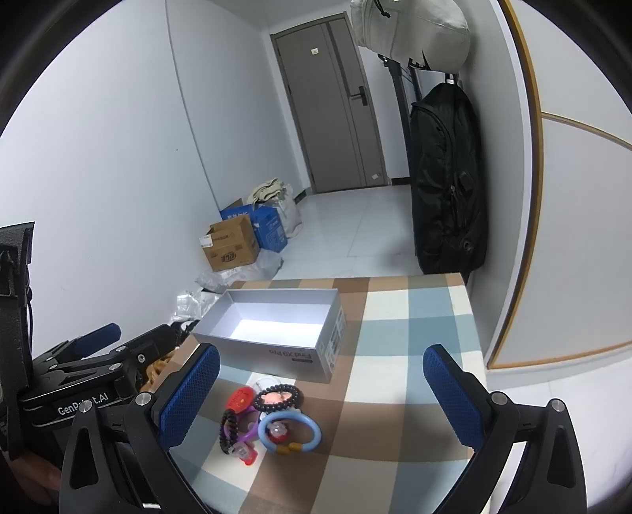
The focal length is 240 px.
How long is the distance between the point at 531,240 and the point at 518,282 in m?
0.086

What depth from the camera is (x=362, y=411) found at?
21.6 centimetres

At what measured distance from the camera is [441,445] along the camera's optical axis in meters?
0.159

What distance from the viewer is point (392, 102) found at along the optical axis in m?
1.836

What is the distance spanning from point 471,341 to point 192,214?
1.365 meters

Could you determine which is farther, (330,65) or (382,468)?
(330,65)

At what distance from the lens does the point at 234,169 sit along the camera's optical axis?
151.9cm

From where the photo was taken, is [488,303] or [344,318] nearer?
[344,318]

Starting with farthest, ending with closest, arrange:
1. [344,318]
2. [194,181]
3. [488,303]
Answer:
1. [194,181]
2. [488,303]
3. [344,318]

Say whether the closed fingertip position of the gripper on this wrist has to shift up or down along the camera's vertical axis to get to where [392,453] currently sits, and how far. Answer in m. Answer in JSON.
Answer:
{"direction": "down", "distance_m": 0.123}

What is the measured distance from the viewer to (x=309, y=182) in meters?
2.583

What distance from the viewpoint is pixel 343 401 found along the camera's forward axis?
232mm

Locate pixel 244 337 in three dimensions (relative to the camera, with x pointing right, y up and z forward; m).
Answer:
(-0.119, -0.096, 0.350)

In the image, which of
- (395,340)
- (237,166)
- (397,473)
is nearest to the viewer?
(397,473)

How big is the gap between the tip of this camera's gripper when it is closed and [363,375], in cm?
15.3

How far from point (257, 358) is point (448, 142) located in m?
0.464

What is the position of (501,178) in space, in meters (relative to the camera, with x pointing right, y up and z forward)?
(0.316, 0.170, 0.322)

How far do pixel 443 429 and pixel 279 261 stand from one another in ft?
4.177

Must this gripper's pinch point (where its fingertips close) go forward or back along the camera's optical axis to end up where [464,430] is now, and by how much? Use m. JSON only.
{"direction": "back", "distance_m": 0.069}

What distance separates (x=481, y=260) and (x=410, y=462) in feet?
1.564

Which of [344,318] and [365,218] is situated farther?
[365,218]

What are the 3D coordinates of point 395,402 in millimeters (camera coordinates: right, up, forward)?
(73, -129, 214)

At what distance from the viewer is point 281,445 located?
0.199 m

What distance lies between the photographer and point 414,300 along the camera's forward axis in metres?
0.334

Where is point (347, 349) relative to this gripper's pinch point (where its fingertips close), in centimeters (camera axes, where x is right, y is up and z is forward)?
(2.9, -5.6, 16.3)

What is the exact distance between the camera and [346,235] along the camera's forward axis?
1.558 m

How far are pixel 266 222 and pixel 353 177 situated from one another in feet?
4.634
